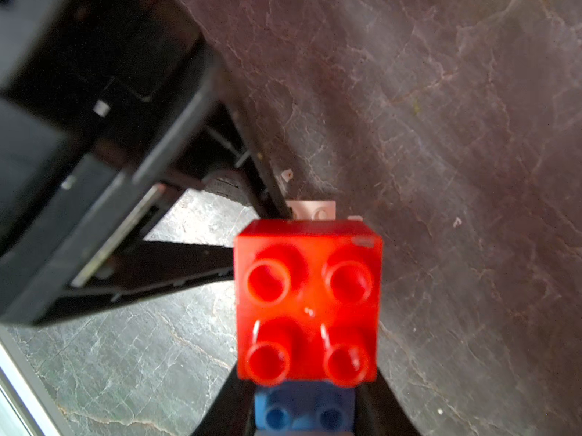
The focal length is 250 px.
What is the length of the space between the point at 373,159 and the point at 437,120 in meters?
0.041

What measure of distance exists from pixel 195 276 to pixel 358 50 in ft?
0.460

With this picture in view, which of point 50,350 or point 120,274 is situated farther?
point 50,350

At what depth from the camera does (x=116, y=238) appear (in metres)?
0.049

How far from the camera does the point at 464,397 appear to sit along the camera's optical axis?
154 mm

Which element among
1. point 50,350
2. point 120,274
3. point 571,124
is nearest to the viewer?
point 120,274

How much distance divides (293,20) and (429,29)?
0.077 m

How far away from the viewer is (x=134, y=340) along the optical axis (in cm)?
16.7

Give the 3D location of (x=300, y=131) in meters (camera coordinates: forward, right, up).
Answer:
(0.146, 0.006, 0.048)

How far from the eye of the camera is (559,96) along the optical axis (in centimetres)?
13.3

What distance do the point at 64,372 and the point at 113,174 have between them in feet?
0.681

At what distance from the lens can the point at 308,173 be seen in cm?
14.8

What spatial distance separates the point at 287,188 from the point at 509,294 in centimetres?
14.6

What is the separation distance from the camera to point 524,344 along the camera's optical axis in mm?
148

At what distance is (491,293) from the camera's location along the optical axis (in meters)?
0.146

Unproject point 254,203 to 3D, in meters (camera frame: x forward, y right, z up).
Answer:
(0.067, -0.010, 0.004)

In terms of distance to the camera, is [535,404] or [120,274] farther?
[535,404]

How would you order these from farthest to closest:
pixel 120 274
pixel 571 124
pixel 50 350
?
pixel 50 350, pixel 571 124, pixel 120 274

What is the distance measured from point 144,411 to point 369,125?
0.742 feet

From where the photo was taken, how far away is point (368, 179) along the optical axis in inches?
5.72

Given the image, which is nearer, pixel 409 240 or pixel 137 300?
pixel 137 300

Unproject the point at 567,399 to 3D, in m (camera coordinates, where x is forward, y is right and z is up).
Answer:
(0.149, 0.171, -0.105)

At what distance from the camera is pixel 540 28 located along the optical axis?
0.426 feet
